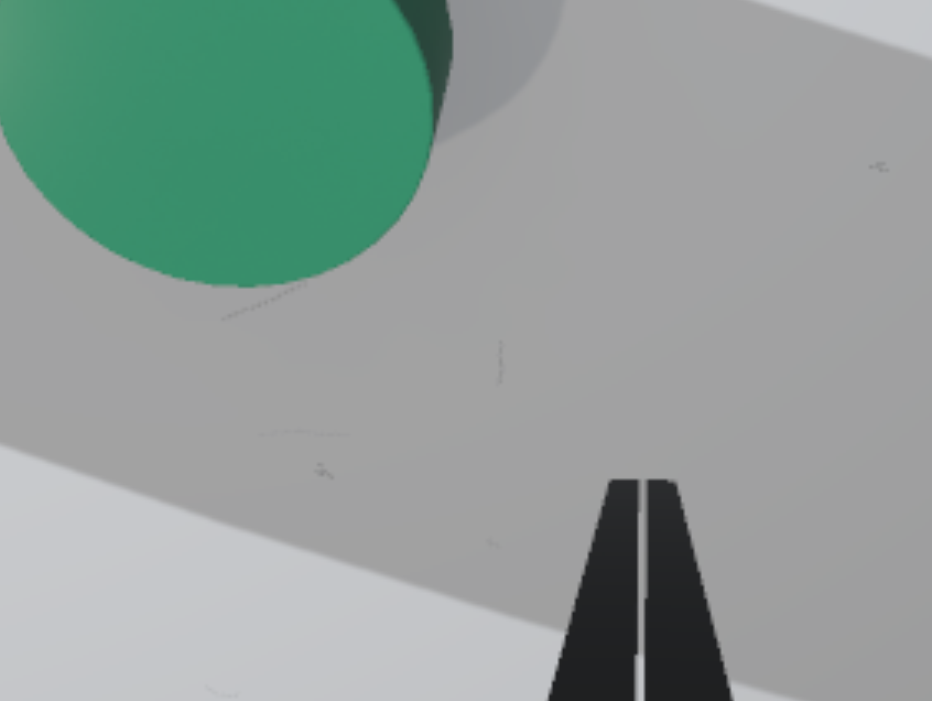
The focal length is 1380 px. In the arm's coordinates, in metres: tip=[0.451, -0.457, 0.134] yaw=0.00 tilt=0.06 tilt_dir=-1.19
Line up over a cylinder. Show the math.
Cylinder: pixel (226, 64)
Spot straight below the gripper: (632, 89)
Offset right in the image ≈ -0.046 m
Offset up in the image ≈ 0.013 m
Image right, in the arm's axes = (cos(yaw), sin(yaw)) = (cos(0.00), sin(0.00)) = (1.000, 0.000)
Image up, in the arm's axes = (-sin(yaw), cos(yaw)) = (0.000, 1.000)
Move = offset right × image right + offset up × image up = -0.046 × (1.000, 0.000) + 0.013 × (0.000, 1.000) = (-0.046, 0.013) m
New position = tip + move = (0.451, -0.457) + (-0.046, 0.013) = (0.405, -0.444) m
Length of the move = √((-0.046)² + 0.013²) = 0.048 m
Lined up before the move (within 0.02 m)? 0.048 ≥ 0.02, so no
